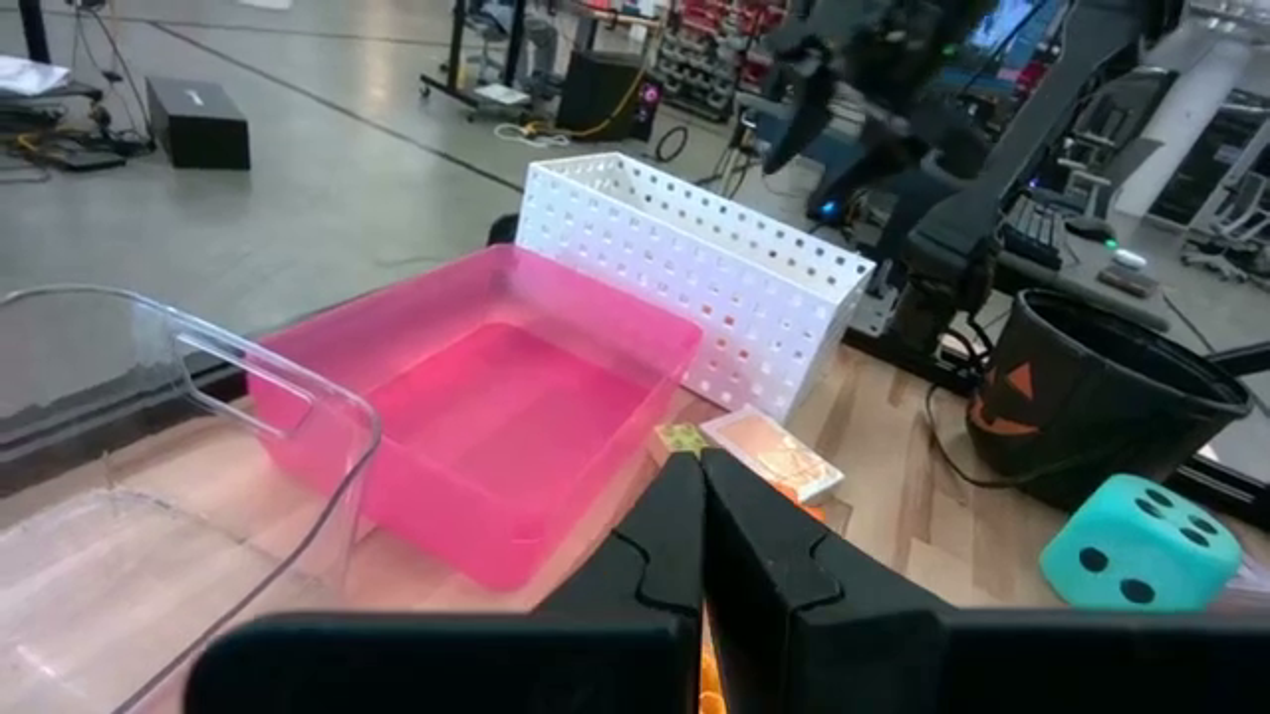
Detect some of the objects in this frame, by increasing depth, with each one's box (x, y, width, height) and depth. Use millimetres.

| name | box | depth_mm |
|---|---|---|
| clear plastic bin | [0, 288, 379, 426] | 309 |
| teal foam die | [1040, 474, 202, 137] | 400 |
| white perforated basket | [516, 153, 357, 269] | 464 |
| pink plastic bin | [262, 246, 438, 343] | 478 |
| black bucket | [966, 290, 284, 220] | 480 |
| black box | [147, 77, 103, 94] | 2790 |
| black computer tower | [556, 52, 107, 89] | 4423 |

